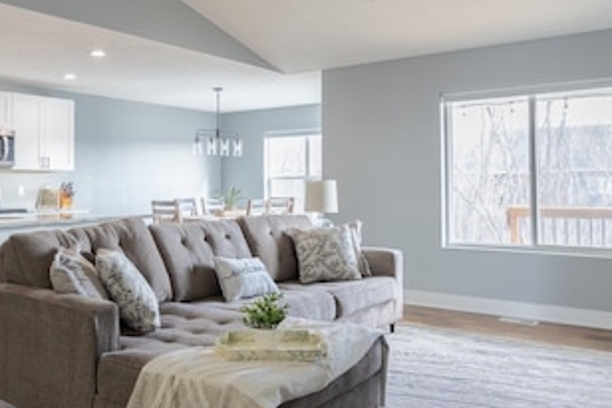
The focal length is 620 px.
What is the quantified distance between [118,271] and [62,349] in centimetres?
48

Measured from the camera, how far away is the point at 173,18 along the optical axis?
211 inches

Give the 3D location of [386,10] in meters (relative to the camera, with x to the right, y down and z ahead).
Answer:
(0.66, -1.65, 5.35)

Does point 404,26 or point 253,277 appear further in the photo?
point 404,26

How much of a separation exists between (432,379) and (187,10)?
3658 millimetres

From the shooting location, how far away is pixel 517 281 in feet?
19.7

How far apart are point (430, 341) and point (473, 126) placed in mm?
2378

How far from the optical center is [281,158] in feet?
32.9

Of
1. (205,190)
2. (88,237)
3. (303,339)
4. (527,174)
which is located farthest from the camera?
(205,190)

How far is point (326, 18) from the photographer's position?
5519 millimetres

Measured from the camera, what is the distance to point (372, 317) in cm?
464

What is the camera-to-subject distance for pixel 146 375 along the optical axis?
2407 mm

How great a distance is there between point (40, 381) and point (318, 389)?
131 cm

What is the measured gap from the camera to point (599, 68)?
5605mm

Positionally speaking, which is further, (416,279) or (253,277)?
(416,279)

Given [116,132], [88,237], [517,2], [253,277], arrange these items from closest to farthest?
[88,237], [253,277], [517,2], [116,132]

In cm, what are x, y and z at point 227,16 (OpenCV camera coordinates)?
(-74, -174, 562)

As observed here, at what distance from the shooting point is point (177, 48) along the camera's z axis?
548cm

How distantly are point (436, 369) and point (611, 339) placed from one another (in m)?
1.80

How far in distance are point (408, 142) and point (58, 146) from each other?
4241mm

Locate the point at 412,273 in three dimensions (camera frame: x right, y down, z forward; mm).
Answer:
(1010, 675, 6509)

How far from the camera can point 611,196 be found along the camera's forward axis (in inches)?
226

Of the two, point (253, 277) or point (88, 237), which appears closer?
point (88, 237)
